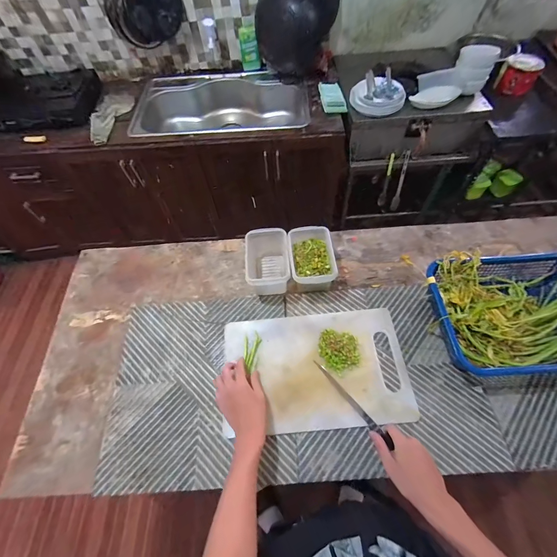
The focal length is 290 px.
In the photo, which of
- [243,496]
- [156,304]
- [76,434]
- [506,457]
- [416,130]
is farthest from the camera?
[416,130]

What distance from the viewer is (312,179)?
4.485ft

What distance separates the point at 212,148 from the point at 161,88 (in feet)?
1.580

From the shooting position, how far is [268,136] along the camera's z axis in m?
1.274

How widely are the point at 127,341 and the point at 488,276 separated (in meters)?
0.884

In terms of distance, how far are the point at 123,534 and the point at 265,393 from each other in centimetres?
122.1

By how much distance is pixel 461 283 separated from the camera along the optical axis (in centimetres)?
65.6

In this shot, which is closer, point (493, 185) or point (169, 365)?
point (169, 365)

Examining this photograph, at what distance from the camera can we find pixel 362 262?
789mm

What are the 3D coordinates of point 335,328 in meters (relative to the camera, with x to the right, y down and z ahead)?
(0.137, 0.120, 0.694)

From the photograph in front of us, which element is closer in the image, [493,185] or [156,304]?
[156,304]

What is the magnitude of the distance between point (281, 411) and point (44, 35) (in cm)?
204.2

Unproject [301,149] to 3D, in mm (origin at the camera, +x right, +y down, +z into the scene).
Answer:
(102, -574, 1290)

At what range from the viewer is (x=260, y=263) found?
804 millimetres

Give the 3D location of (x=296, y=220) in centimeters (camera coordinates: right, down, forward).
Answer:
(9.3, -29.9, 149.6)

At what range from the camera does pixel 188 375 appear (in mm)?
656

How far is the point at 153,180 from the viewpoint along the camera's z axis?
144.3 cm

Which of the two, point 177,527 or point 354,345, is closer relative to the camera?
point 354,345

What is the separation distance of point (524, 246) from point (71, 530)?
2.052 metres

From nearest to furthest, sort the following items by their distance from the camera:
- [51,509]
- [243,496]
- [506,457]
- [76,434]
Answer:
[243,496] → [506,457] → [76,434] → [51,509]

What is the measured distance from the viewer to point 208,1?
1293 mm

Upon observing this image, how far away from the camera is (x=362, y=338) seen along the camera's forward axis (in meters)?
0.666

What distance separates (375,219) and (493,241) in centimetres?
115.7
